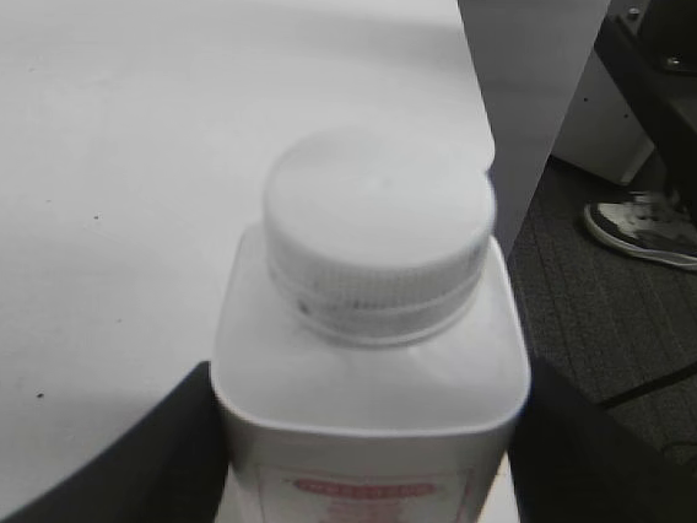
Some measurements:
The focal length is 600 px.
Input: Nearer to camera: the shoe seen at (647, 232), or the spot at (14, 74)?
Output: I'd say the spot at (14, 74).
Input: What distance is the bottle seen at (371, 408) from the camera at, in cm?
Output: 9.9 cm, roughly.
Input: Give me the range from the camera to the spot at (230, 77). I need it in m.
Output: About 0.333 m from the camera.
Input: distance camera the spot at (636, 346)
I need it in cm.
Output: Roughly 105.7 cm.
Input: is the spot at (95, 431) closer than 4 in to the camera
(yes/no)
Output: No
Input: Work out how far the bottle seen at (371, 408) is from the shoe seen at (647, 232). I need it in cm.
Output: roughly 125.9 cm
